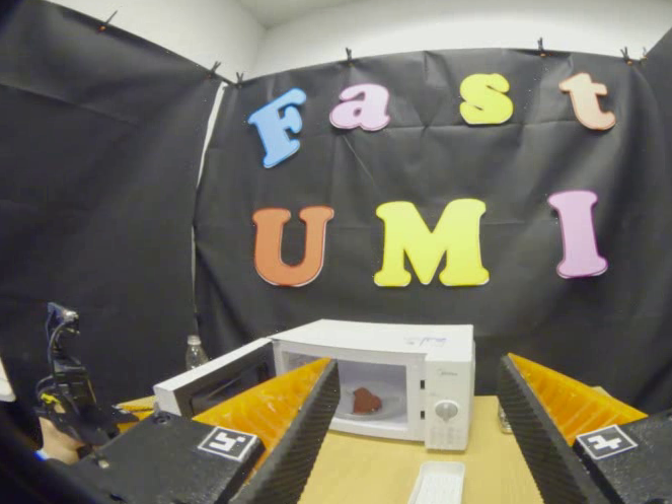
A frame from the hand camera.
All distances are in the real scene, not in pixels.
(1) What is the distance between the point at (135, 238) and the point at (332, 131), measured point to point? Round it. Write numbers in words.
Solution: Thirty-five inches
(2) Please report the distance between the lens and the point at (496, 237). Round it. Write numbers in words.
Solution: Thirty-five inches
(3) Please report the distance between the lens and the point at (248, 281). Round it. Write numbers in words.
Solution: Forty-six inches
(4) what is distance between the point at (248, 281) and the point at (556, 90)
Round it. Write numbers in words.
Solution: Fifty-five inches
